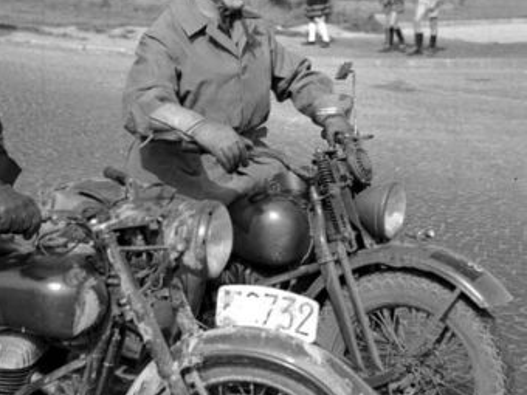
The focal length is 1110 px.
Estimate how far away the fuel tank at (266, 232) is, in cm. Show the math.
Opposite edges: (233, 232), (310, 232)
Physical size: about 26.8 cm
Size in the image = 310 - 233 = 77 px
Distance from the camera = focal length * physical size / size in the image = 1110 * 26.8 / 77 = 386.3 cm
